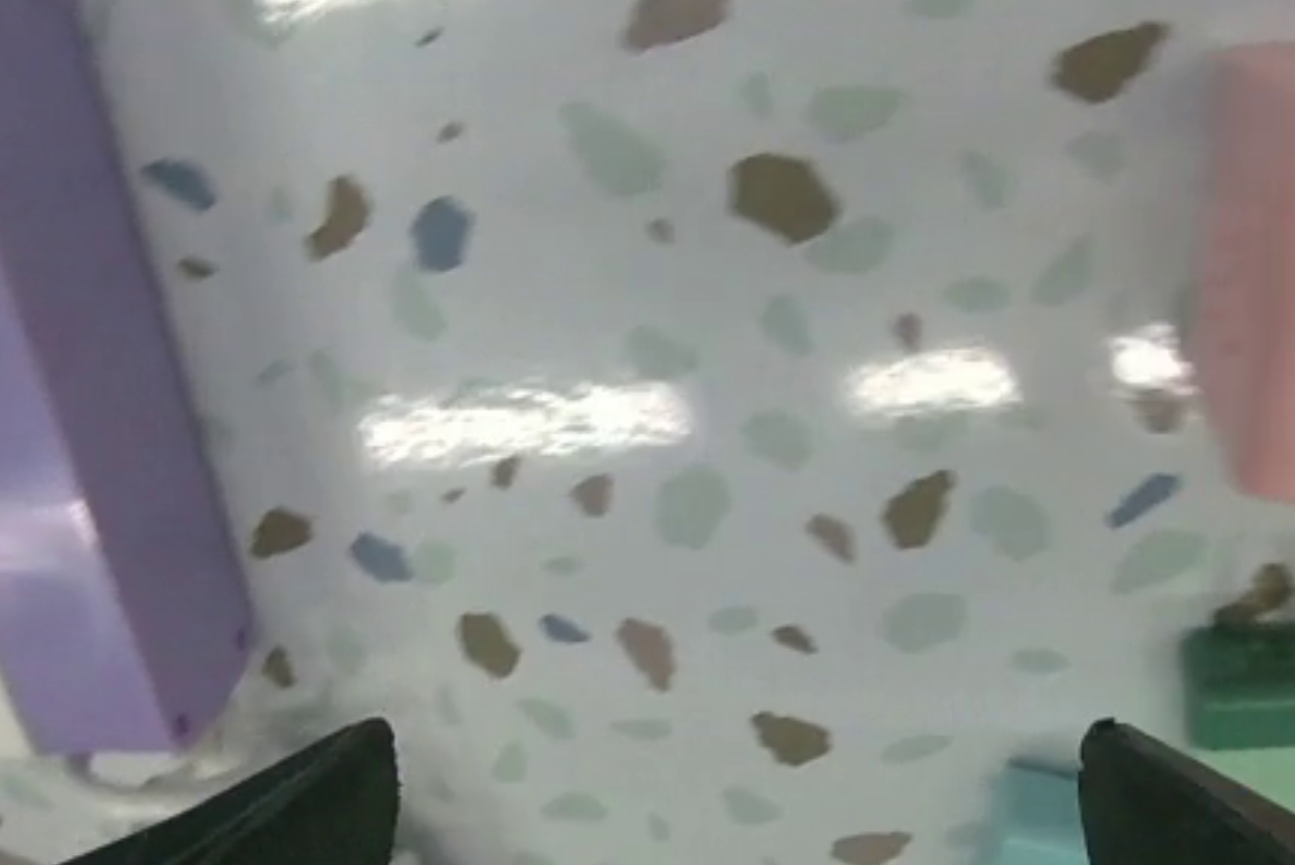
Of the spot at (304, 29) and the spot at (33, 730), the spot at (33, 730) is higher.
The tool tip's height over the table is 11.4 centimeters.
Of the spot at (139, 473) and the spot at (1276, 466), the spot at (1276, 466) is higher.
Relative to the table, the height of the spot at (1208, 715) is 2.4 centimeters.
